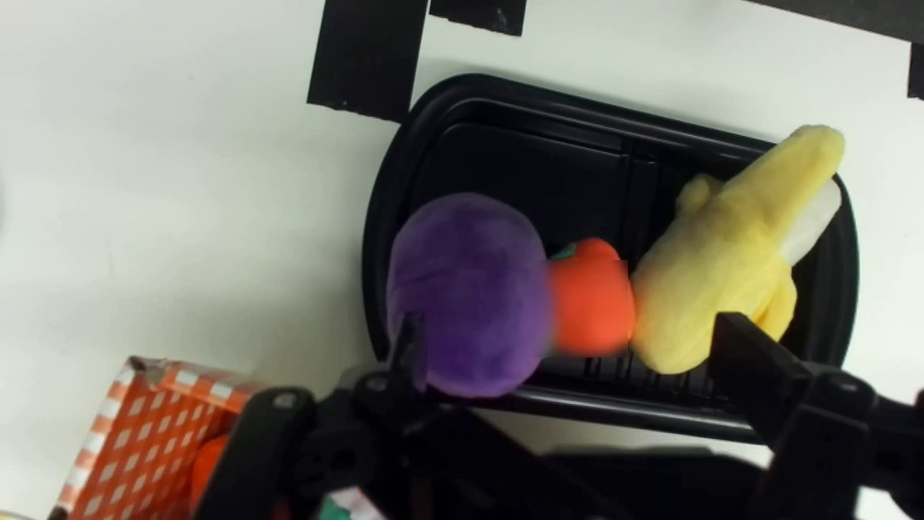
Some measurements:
object width the purple plush toy located at (466,271) (centimetres)	6
real distance the purple plush toy located at (466,271) to the black tray located at (588,163) (centimetres)	12
